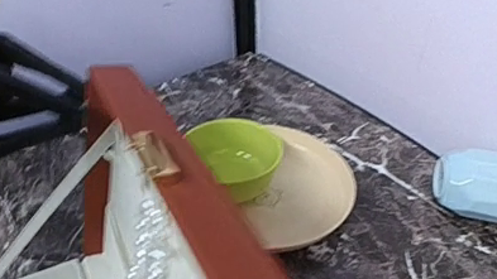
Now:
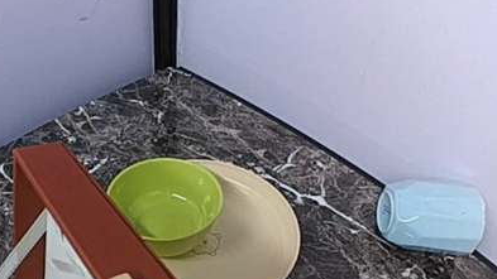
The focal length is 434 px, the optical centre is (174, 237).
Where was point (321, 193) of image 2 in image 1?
[383, 163]
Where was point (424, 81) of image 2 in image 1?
[478, 54]
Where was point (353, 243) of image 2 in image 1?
[409, 207]
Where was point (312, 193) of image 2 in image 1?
[374, 162]
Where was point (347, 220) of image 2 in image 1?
[405, 188]
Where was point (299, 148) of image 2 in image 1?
[364, 124]
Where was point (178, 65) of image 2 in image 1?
[257, 51]
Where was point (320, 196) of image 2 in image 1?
[381, 165]
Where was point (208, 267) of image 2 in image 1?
[266, 216]
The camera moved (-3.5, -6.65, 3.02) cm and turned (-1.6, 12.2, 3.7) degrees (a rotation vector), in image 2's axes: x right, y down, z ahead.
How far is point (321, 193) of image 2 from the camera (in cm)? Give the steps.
Same point in image 1: (383, 163)
Lens distortion: too large to triangulate
Depth by eye: about 50.4 cm
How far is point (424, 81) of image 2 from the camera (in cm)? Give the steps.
Same point in image 1: (478, 54)
Lens distortion: too large to triangulate
Depth by eye: about 41.9 cm
